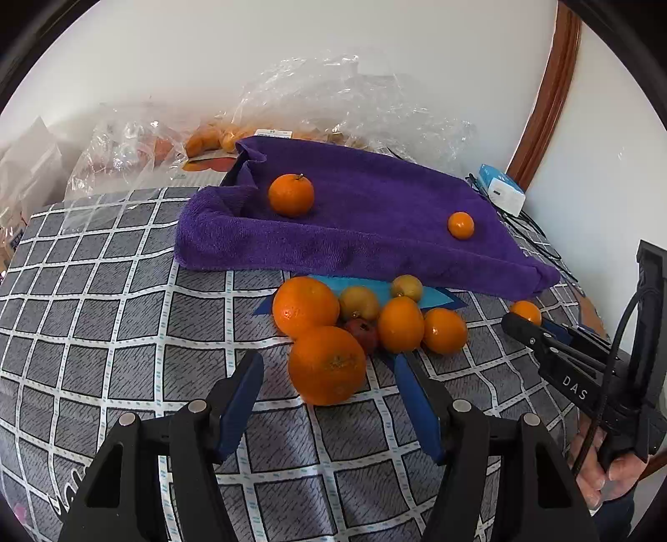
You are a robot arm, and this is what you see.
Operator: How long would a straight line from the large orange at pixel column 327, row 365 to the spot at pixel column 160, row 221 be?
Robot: about 19.6cm
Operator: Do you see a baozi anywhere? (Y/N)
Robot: N
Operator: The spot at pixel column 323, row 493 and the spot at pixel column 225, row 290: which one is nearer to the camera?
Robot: the spot at pixel column 323, row 493
